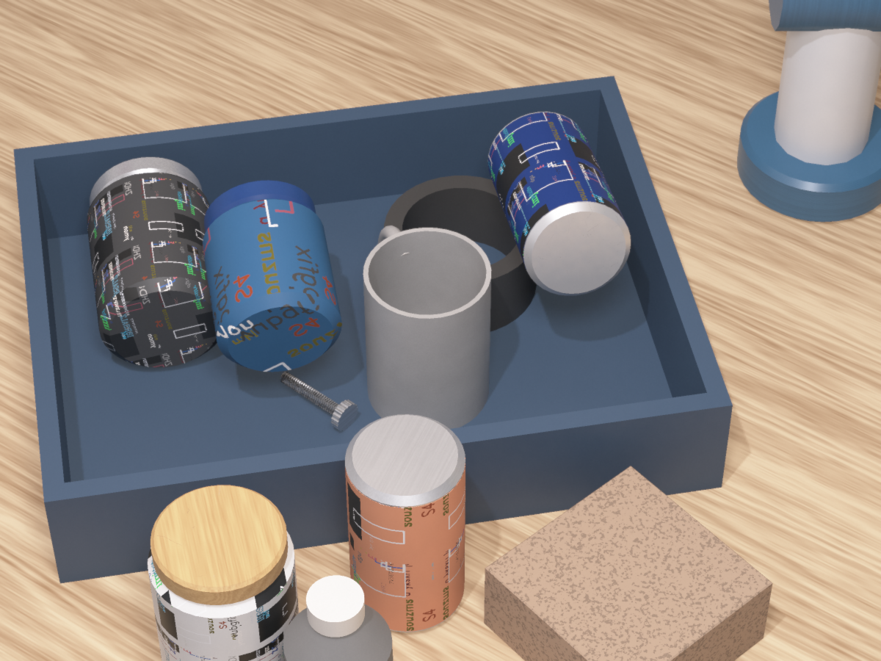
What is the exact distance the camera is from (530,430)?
135.2cm

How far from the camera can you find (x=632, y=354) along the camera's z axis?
4.893 feet

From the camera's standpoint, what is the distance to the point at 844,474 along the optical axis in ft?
4.68

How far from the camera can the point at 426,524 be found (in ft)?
4.18

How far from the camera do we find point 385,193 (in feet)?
5.22

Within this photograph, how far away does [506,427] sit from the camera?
4.442ft

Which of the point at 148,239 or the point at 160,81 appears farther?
the point at 160,81

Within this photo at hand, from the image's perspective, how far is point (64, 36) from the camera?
67.52 inches

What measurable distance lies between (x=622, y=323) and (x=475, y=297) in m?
0.16

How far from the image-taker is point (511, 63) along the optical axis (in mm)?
1693

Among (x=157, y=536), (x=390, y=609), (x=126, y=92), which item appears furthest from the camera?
(x=126, y=92)

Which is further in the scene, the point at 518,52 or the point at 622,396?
the point at 518,52

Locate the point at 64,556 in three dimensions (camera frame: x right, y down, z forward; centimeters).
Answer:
(-21.7, 13.1, 135.4)

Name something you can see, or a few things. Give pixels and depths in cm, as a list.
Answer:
- jar [150,263]: 143.6 cm
- can [558,204]: 139.3 cm

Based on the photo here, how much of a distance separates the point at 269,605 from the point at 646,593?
0.712 feet

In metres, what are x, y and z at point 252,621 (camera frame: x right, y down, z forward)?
(-0.099, 0.152, 1.225)

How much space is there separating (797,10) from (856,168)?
0.489 ft

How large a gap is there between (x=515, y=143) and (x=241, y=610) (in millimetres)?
392
